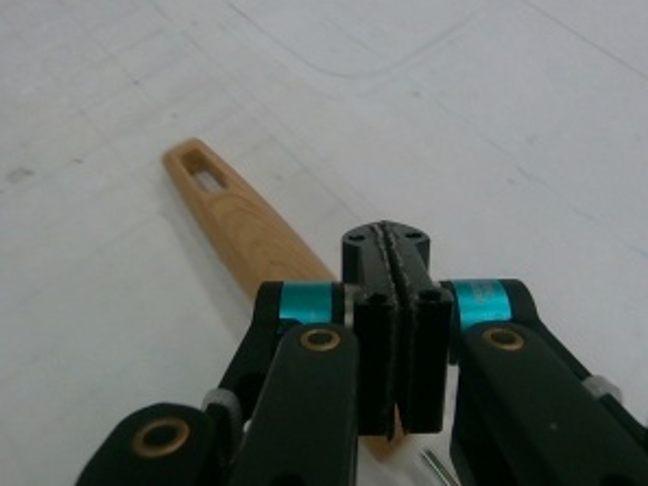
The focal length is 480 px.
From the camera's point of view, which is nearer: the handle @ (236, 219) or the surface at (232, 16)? the handle @ (236, 219)
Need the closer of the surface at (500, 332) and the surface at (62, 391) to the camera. the surface at (500, 332)
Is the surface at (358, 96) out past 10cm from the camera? yes
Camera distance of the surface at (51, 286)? 15.2cm
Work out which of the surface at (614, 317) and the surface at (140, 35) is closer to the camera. the surface at (614, 317)
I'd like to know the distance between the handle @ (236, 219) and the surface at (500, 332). 9.9cm
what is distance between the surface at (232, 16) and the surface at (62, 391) 16.2cm
